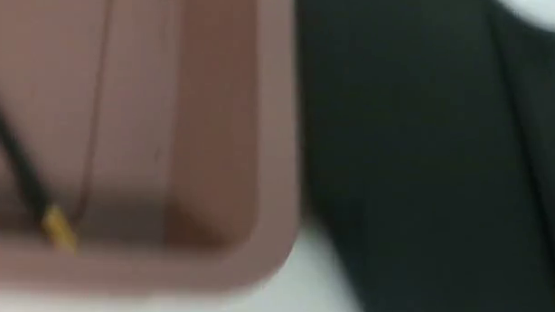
Question: Checking: how far is the spot at pixel (299, 62) from my camera right now, in m? Digits only.
Answer: 0.419

Question: Compute the depth of the spot at pixel (356, 118) in camera coordinates. Give it in m. Digits only.
Answer: 0.413

Question: Find the depth of the spot at pixel (524, 48). Give it in m. Digits only.
Answer: 0.488

Question: Tell me the distance between the camera and the spot at pixel (487, 235). Give it in m. Digits only.
Answer: 0.403

Question: Judging from the image, how far is the spot at pixel (487, 235) from the spot at pixel (45, 269), in m? Digits only.
Answer: 0.233

Question: From the camera's viewpoint, is the spot at pixel (298, 4) closer in than the spot at pixel (45, 269)? (yes/no)
Answer: No.

Question: Depth estimate for the spot at pixel (63, 288), please. Give it in m. Digits only.
Answer: 0.245

